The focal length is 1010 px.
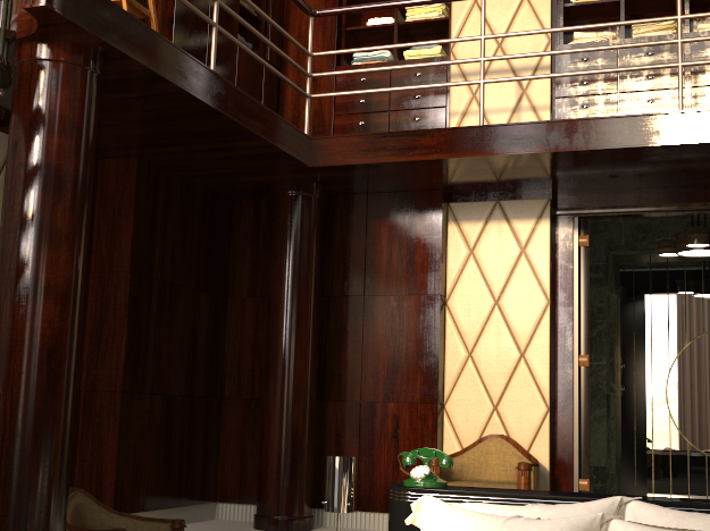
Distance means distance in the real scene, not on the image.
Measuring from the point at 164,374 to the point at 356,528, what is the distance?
54.3 inches

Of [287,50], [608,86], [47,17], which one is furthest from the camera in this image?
[287,50]

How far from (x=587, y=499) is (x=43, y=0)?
2.40m

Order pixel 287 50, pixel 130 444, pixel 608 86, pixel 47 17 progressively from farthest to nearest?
1. pixel 287 50
2. pixel 608 86
3. pixel 130 444
4. pixel 47 17

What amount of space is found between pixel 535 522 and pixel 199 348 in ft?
11.5

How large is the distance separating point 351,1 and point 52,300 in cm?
363

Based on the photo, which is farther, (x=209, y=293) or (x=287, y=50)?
(x=287, y=50)

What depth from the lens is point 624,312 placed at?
23.8 ft

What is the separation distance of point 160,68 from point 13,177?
75cm

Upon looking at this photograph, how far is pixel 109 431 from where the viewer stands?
16.7ft

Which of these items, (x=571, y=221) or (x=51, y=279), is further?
(x=571, y=221)

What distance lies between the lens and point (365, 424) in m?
5.72

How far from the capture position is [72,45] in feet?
12.1

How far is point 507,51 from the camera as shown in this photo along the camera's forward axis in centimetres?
585

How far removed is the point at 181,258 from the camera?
18.6 feet

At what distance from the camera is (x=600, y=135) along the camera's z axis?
4.83m

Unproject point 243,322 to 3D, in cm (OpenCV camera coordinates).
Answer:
(-67, 35, 609)

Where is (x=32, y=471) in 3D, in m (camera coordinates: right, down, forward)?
(-1.10, 0.70, 3.46)

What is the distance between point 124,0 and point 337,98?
6.01 ft

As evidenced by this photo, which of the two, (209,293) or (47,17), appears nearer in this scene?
(47,17)

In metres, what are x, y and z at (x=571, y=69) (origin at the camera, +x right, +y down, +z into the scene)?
(1.25, -1.13, 5.76)

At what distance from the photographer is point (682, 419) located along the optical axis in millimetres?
7006

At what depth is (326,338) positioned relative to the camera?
5.88 meters
